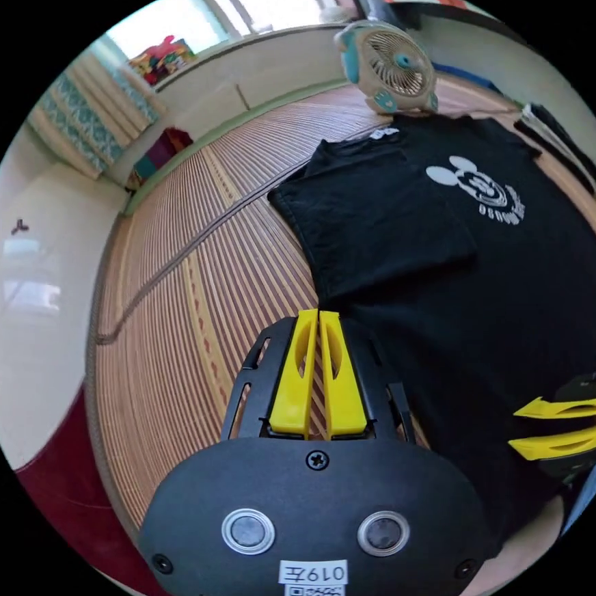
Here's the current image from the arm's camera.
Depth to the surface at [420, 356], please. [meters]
0.170 m
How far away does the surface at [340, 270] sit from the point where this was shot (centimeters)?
24.7 cm
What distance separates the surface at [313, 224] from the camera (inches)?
11.8 in
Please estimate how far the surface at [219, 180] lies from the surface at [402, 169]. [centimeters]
52.4 cm
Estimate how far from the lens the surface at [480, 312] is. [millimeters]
163 mm
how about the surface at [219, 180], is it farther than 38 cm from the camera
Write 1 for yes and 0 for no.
1
